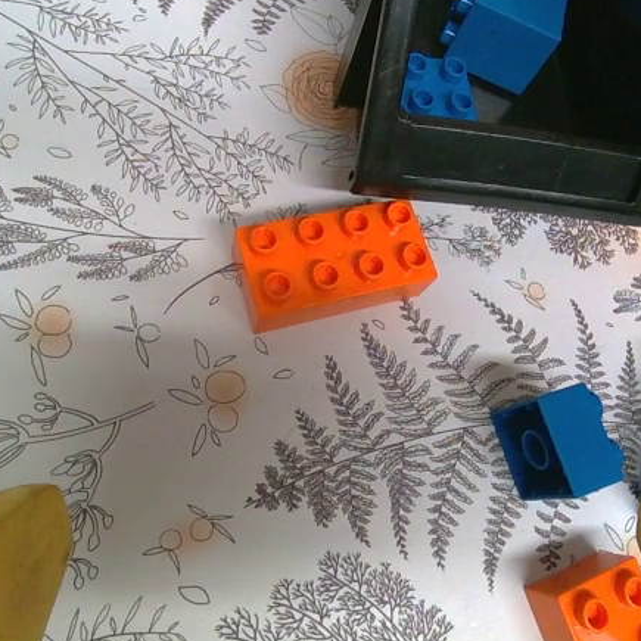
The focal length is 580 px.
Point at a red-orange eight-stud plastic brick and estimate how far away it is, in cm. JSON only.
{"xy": [335, 261], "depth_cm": 18.9}
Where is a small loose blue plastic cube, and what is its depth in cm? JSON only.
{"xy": [557, 445], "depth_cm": 17.2}
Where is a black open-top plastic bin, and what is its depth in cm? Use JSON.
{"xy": [500, 186], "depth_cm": 19.9}
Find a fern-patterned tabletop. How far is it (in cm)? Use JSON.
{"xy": [44, 237], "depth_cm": 18.9}
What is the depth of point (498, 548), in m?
0.19
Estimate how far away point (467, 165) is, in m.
0.19
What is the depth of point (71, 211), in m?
0.19
